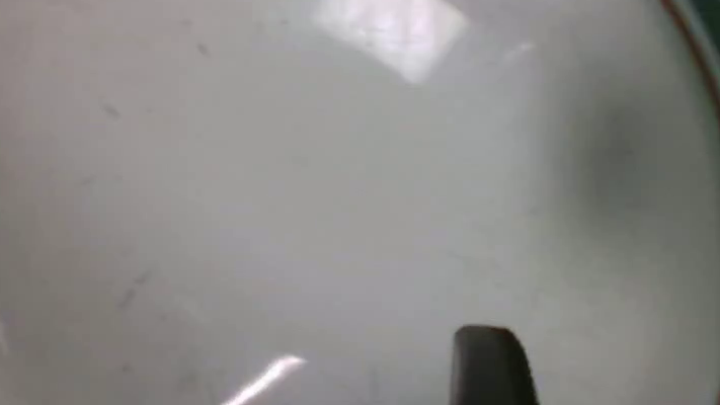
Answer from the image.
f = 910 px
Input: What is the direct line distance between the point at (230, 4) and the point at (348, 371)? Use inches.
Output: Around 2.8 in
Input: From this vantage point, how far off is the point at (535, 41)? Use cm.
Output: Around 16.6 cm
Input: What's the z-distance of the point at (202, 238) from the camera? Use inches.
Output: Around 6.6 in
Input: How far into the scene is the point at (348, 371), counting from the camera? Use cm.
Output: Around 17.0 cm
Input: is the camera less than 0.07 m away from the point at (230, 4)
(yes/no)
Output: No
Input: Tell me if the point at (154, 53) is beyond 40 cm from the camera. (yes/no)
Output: No
